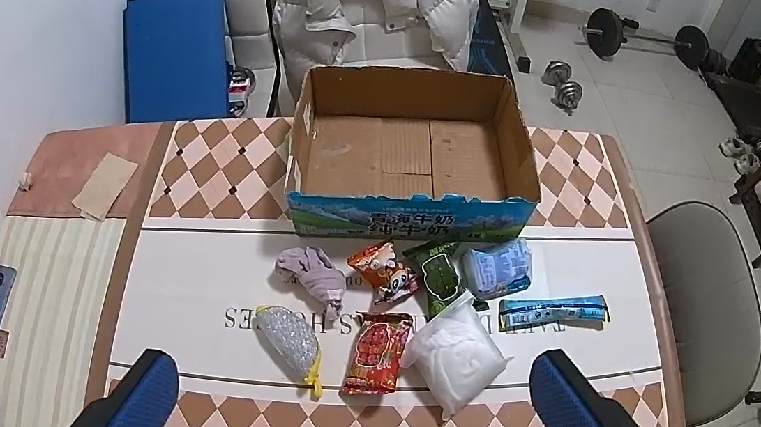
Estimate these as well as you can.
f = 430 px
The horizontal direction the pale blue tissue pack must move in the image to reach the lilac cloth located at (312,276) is left.
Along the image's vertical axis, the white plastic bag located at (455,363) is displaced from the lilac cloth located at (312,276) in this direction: down.
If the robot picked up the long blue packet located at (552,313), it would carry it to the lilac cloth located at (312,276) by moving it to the left in the frame.
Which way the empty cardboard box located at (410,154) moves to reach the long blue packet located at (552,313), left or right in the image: right.
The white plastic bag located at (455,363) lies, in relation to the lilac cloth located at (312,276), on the right side of it in the image.
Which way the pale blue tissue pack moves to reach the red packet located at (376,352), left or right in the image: left.
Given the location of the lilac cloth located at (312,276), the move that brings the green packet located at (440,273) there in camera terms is 7.0 in to the left, 0.2 in down and 0.6 in forward.
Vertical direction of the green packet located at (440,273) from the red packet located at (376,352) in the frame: up
